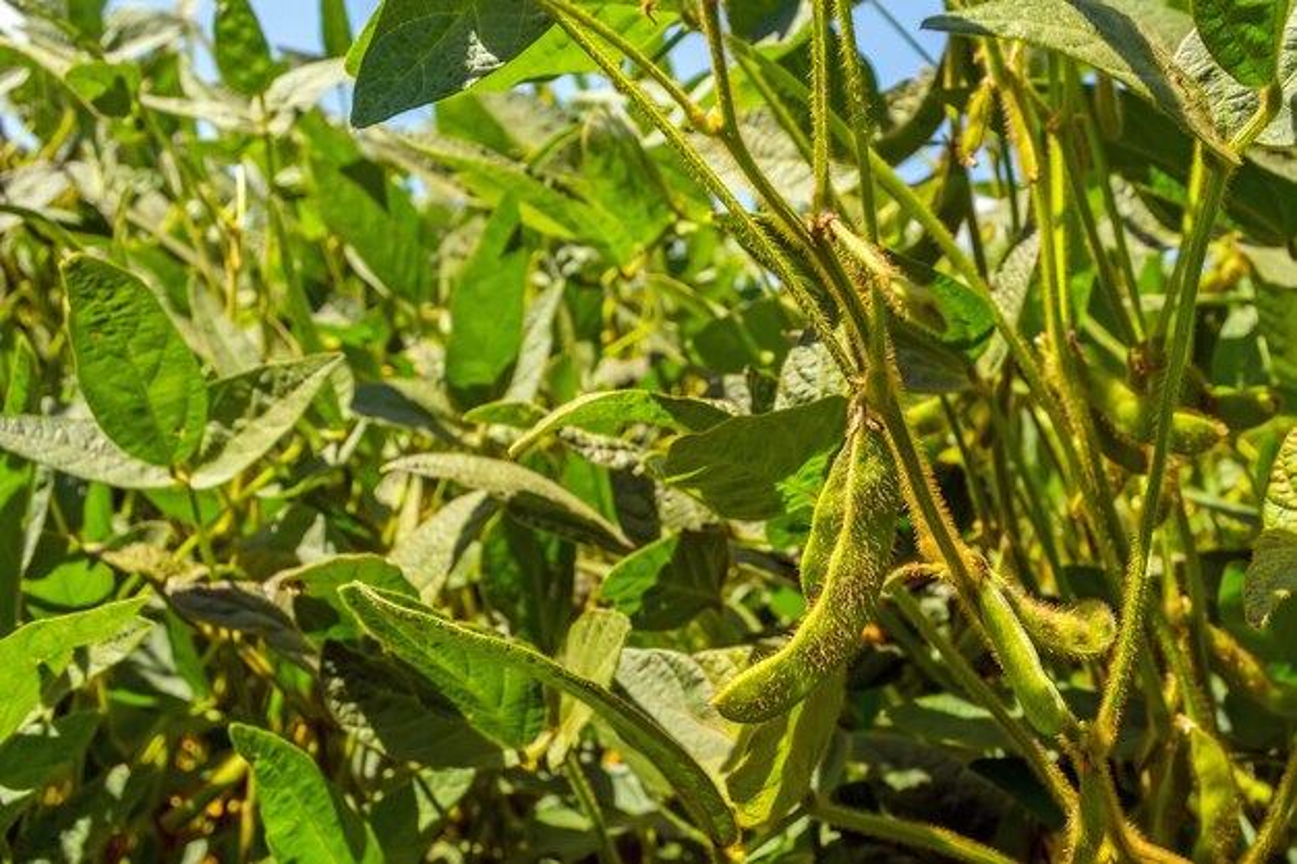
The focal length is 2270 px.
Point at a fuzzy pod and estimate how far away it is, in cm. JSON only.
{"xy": [836, 587], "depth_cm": 34.4}
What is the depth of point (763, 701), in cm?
33.9
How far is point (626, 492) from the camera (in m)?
0.522
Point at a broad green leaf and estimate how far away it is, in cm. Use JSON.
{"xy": [550, 676], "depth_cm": 38.5}
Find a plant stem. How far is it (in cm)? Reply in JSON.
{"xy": [1161, 442], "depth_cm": 38.9}
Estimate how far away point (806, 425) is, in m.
0.390
